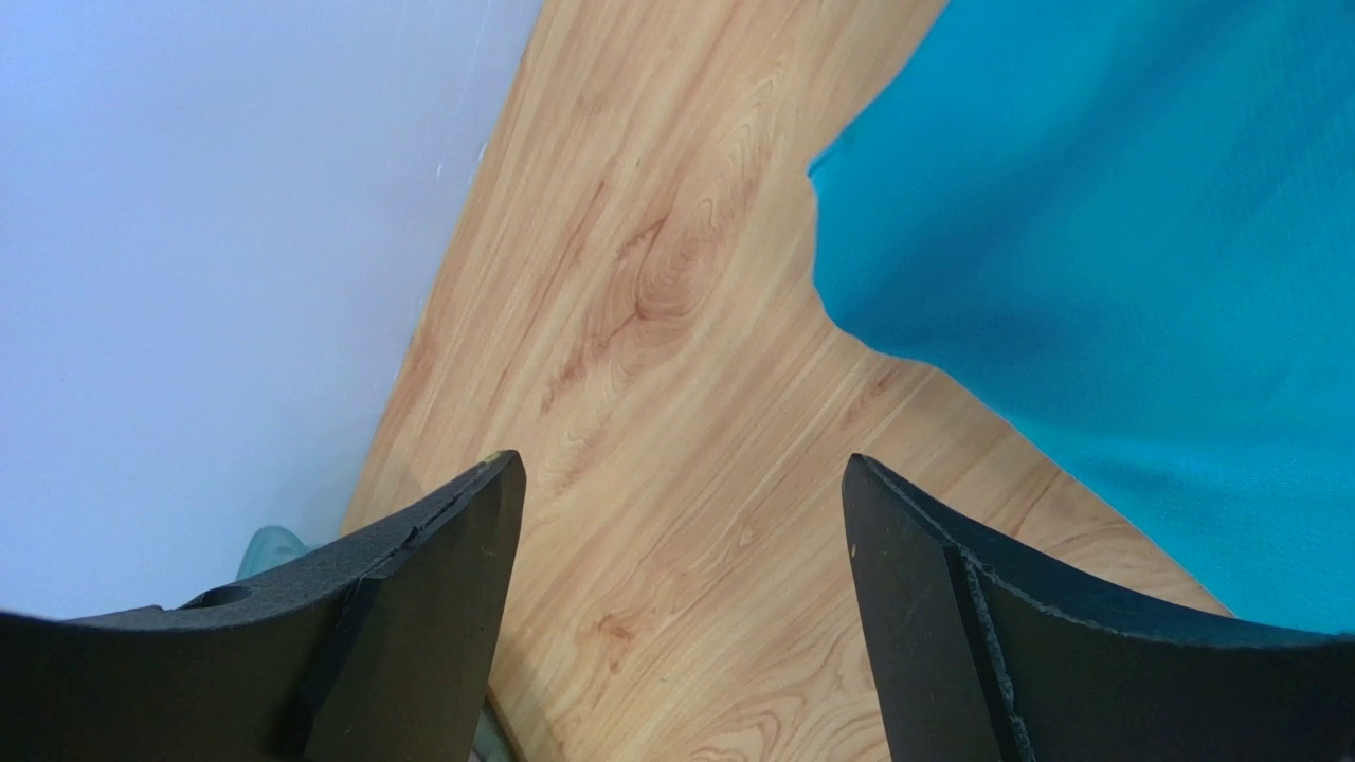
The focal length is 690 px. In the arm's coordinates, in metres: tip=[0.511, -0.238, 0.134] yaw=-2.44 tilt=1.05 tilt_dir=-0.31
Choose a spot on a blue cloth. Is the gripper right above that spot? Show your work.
Blue cloth: pixel (1084, 186)
Where the gripper would land: (916, 433)
Gap right in the image ≈ 0.051 m
Gap up in the image ≈ 0.074 m
Image right, in the arm's axes = (cos(yaw), sin(yaw)) = (cos(-2.44), sin(-2.44)) = (-0.764, -0.645)
Image up, in the arm's axes = (-sin(yaw), cos(yaw)) = (0.645, -0.764)
Move = gap right × image right + gap up × image up = 0.051 × (-0.764, -0.645) + 0.074 × (0.645, -0.764) = (0.009, -0.089) m
New position = tip + move = (0.511, -0.238) + (0.009, -0.089) = (0.520, -0.327) m
Length of the move = √(0.009² + (-0.089)²) = 0.089 m
Lined up (within 0.02 m)? 0.089 ≥ 0.02, so no
